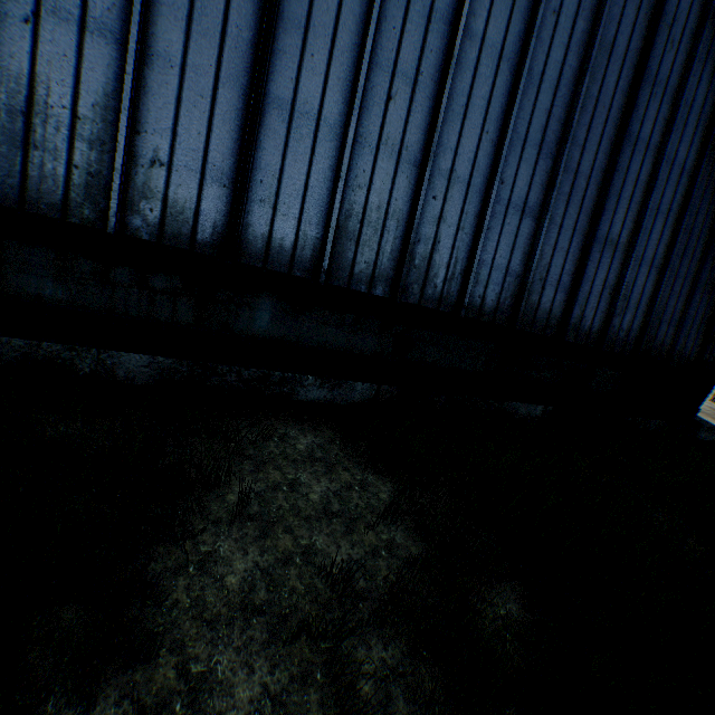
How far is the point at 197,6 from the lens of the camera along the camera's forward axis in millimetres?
4570

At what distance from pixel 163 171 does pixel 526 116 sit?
6.37m

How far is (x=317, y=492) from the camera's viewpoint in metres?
4.62

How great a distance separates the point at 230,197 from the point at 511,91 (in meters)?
5.37

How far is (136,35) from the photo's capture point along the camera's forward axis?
14.2 ft

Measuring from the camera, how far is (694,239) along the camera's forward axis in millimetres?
9219

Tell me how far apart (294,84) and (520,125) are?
4.23 m

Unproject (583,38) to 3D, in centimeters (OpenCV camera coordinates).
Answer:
(427, -603, 675)

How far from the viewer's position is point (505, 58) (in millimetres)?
6266

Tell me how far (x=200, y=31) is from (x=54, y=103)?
6.62ft

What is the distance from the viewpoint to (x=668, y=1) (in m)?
7.30

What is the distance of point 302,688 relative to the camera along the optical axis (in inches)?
106

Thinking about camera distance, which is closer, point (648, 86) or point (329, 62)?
point (329, 62)

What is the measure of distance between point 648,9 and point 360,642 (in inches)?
465

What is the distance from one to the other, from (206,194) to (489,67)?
17.5 feet

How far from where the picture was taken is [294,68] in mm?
5117

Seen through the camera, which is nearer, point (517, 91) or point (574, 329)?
point (517, 91)

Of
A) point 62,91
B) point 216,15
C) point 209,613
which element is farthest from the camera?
point 216,15

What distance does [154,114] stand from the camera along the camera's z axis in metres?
4.64

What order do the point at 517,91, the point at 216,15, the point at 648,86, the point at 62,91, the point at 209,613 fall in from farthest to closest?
the point at 648,86 → the point at 517,91 → the point at 216,15 → the point at 62,91 → the point at 209,613

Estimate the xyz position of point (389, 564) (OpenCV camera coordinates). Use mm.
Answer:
(351, 2285, 3941)

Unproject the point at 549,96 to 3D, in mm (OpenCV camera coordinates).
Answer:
(3615, -4923, 6746)

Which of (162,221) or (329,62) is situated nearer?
(162,221)
